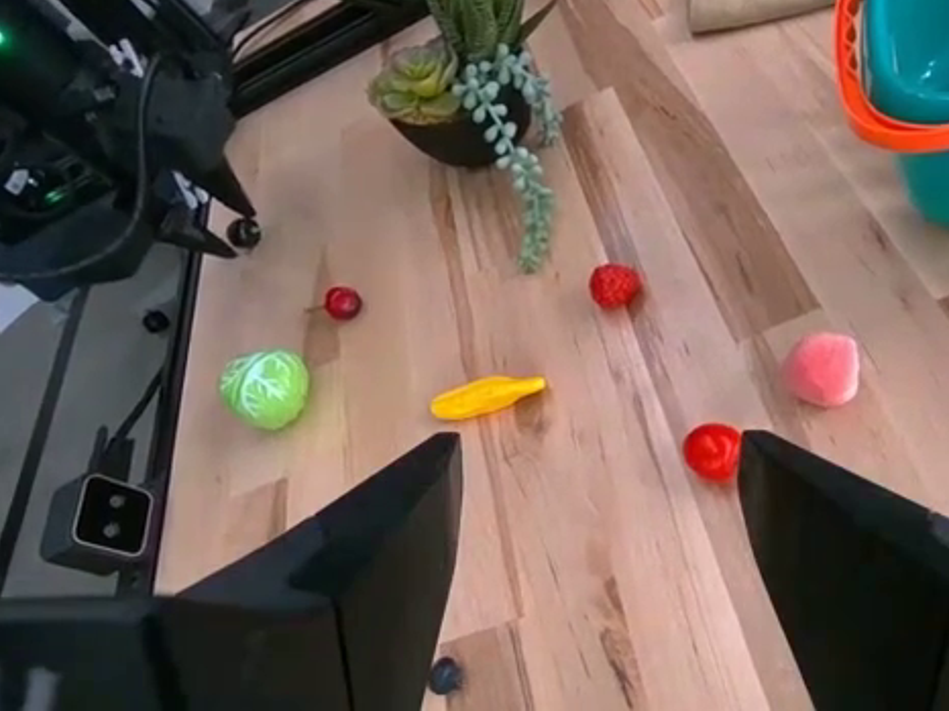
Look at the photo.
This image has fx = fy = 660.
Considering only straight-line distance, is the red tomato at pixel [711, 445] more than 450 millimetres from the gripper's fingertips? Return JSON. -> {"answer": false}
Tell me if the fingertips are on the left or right side of the pink ball at pixel [821, 365] as seen in the image. Return JSON. -> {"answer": "left"}
The pink ball at pixel [821, 365] is fixed in place; which horizontal direction should the small red berry at pixel [618, 282] be shifted to reach it? Return JSON. -> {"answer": "right"}
